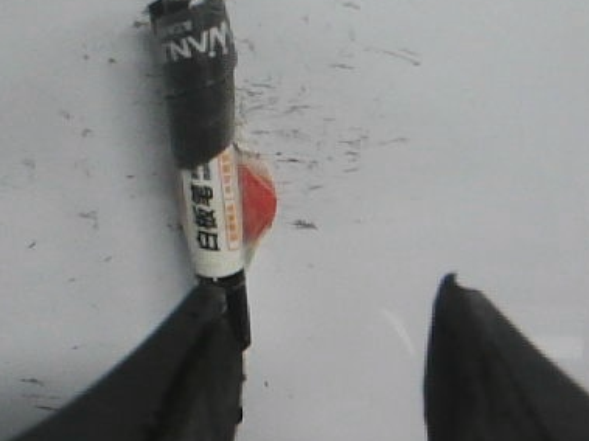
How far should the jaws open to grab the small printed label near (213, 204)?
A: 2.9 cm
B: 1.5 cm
B
